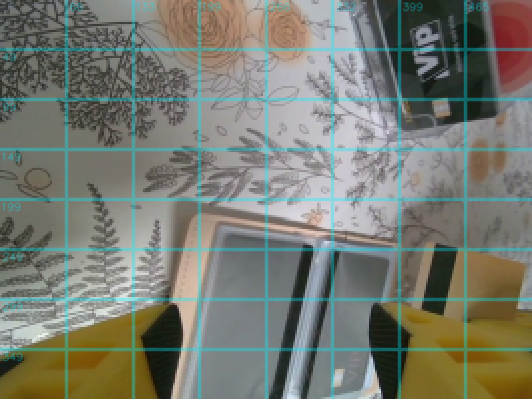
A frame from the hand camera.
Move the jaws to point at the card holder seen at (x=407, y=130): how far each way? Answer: 0.088 m to the right; 0.021 m up
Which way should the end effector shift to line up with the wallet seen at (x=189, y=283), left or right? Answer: left
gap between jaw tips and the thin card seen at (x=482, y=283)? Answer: 0.160 m
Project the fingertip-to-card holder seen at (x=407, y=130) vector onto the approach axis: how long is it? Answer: 0.139 m
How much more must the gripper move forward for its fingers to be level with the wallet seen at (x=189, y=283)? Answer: 0.040 m
